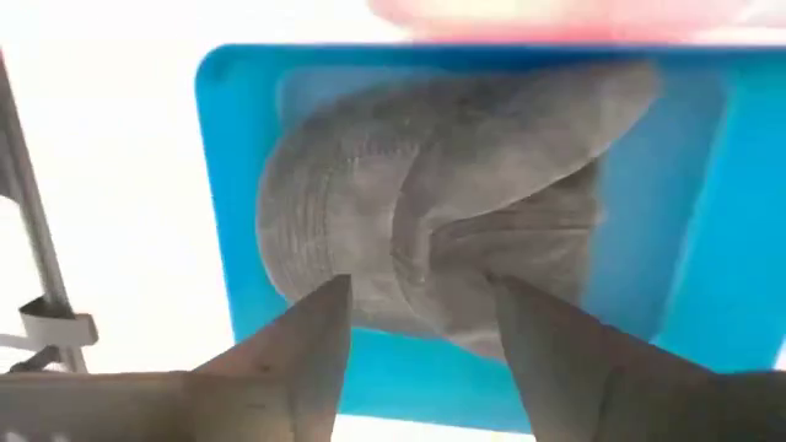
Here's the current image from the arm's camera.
<question>Figure out the distance from the fingertips to the grey hat.</question>
<answer>8.3 centimetres in a straight line.</answer>
